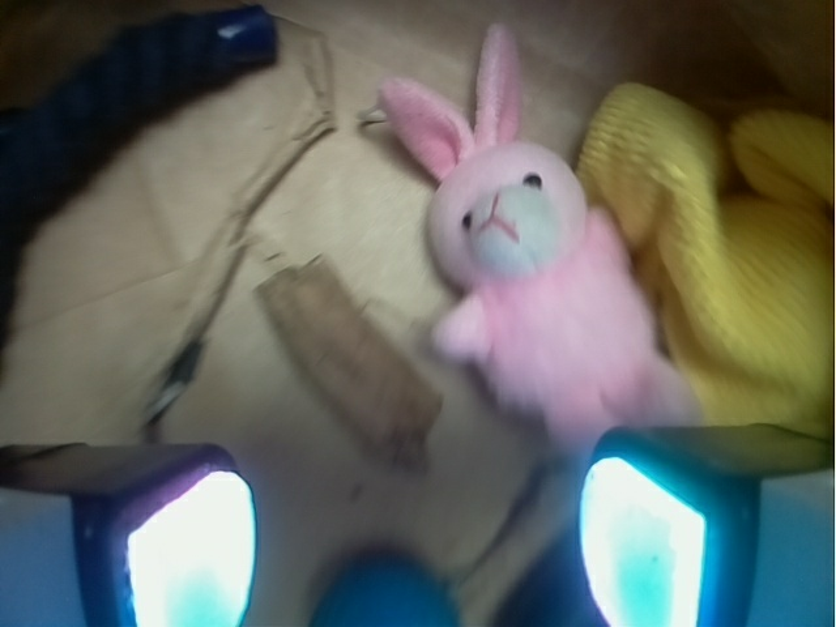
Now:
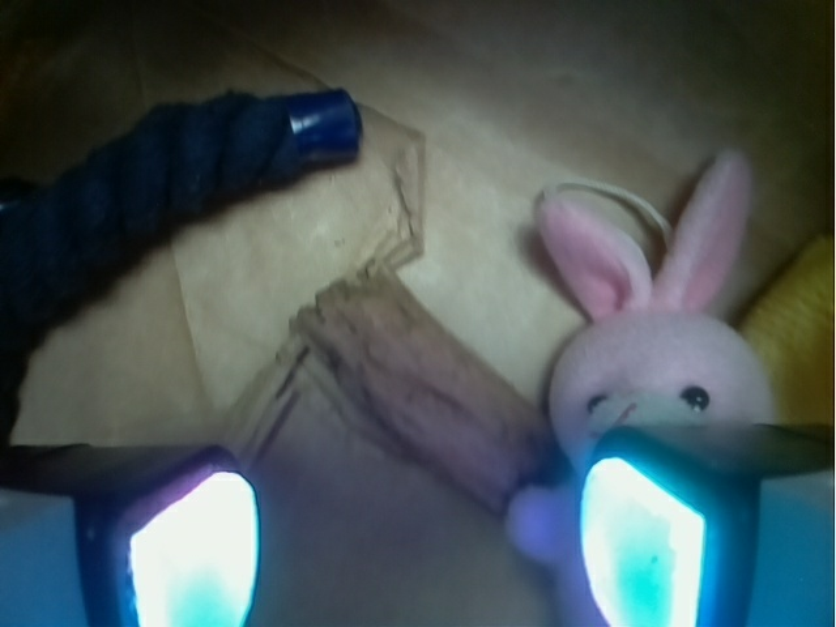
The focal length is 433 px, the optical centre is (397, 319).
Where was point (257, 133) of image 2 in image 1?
[196, 42]
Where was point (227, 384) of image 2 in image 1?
[193, 245]
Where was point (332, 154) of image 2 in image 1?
[255, 56]
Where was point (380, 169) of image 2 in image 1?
[296, 66]
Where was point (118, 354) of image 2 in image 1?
[103, 233]
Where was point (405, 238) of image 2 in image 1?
[320, 117]
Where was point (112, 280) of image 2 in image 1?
[93, 175]
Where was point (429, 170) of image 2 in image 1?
[334, 64]
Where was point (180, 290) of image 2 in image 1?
[148, 176]
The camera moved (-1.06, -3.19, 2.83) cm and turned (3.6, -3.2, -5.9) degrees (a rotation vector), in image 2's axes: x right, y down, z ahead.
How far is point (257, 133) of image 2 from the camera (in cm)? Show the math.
Same point in image 1: (196, 42)
Lens distortion: too large to triangulate
Depth ≈ 8.0 cm
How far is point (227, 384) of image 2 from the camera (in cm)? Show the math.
Same point in image 1: (193, 245)
Lens distortion: small
Without the rotation = (193, 245) rotated by (-3.6, 3.2, 5.9) degrees = (231, 256)
Parallax in y = 256 - 384 = -128 px
Pixels from centre = 256 - 319 = -63 px
Depth = (focal length · move down - pixels from centre · move ahead) / parallax = (433 · (-3.19) - (-63) · 2.83) / (-128) = (-1381.27 - (-178.29)) / (-128) = -1202.98 / (-128) = 9.4 cm
